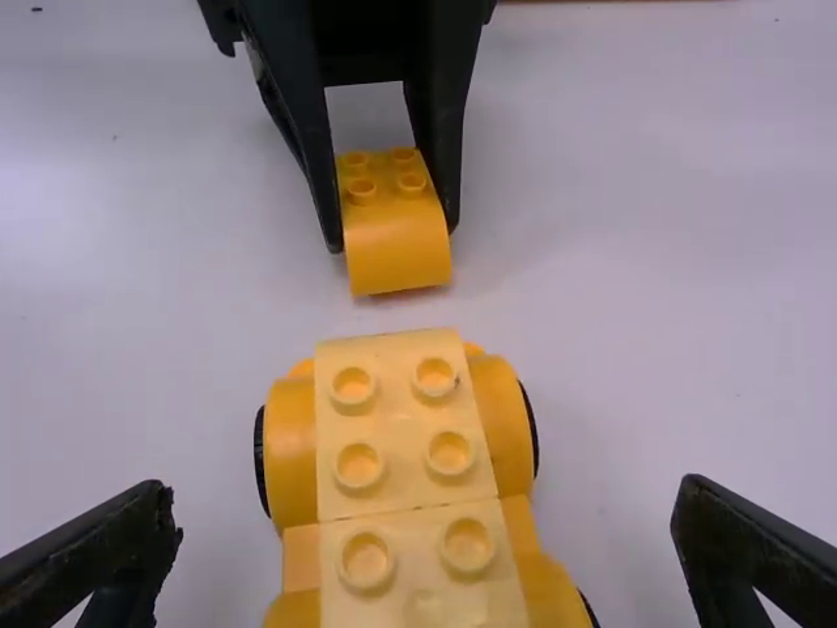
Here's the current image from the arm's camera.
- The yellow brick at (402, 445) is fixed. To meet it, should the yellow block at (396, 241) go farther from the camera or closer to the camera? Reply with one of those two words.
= closer
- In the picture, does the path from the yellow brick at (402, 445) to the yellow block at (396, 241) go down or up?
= up
